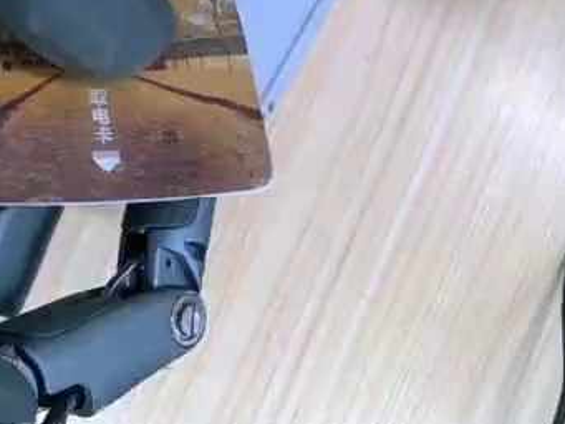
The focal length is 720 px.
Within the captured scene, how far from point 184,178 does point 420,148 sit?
0.146m

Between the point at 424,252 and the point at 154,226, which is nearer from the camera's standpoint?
the point at 154,226

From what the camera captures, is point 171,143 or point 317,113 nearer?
point 171,143

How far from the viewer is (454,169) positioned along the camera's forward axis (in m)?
0.262

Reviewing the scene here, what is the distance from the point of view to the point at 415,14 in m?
0.234

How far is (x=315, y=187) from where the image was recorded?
0.740 ft

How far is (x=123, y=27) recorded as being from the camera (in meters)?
0.098

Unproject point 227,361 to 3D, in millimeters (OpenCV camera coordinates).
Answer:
(-17, 45, 220)

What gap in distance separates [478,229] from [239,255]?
10.4 cm

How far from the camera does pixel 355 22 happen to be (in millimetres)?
220

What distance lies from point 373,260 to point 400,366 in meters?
0.045

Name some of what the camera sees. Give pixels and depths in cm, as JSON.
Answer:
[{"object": "card", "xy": [103, 103], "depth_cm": 11.2}]

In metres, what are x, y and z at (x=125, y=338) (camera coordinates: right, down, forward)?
(-0.026, 0.021, 0.117)

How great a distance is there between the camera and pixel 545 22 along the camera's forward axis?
0.273m

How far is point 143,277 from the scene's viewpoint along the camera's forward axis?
0.127 m

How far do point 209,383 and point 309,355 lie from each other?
0.038 m

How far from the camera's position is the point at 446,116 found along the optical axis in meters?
0.254

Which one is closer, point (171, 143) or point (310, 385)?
point (171, 143)
